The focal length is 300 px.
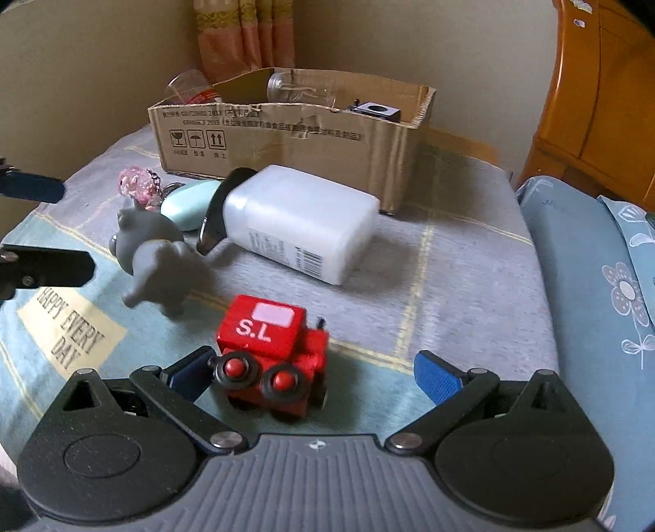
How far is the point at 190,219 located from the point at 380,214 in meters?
0.147

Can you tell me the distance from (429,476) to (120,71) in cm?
78.2

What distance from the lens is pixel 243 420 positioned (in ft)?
0.426

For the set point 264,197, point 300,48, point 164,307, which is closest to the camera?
point 164,307

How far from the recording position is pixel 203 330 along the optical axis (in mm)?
162

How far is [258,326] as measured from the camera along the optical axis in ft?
0.399

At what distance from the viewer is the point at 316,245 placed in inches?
6.44

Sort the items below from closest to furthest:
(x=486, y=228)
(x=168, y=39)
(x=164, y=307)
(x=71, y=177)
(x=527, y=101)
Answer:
(x=164, y=307)
(x=486, y=228)
(x=71, y=177)
(x=168, y=39)
(x=527, y=101)

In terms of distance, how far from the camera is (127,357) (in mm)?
147

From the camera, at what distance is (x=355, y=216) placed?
16.9 cm

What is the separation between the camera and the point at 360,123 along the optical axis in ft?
0.609

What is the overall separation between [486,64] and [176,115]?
831mm

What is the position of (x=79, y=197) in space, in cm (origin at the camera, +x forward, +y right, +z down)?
(26.2, -27.3, -9.6)

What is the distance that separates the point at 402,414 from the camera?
5.21 inches

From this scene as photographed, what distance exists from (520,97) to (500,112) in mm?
84

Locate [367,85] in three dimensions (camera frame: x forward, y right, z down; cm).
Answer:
(36.3, 7.2, -27.6)

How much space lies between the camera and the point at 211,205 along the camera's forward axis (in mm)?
198

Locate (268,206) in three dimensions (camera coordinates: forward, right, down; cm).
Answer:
(17.3, -2.8, -4.3)

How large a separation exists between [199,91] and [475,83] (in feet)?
2.614

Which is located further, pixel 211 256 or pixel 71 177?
pixel 71 177

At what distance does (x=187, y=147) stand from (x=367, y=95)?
26.8cm

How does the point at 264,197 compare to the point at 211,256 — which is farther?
the point at 211,256

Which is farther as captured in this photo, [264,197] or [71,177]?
[71,177]
